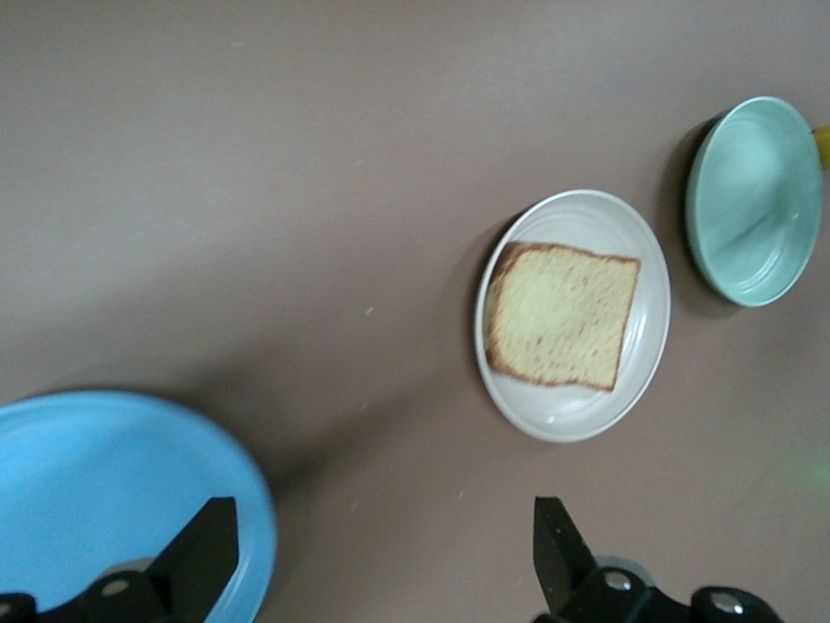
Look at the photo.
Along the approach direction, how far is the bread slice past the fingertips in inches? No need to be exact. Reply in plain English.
The bread slice lies ahead of the gripper tips, along the gripper axis, by 9 in.
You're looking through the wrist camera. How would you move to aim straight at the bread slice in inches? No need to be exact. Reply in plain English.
Centering the claw on the bread slice means moving it 5 in to the right and 2 in up.
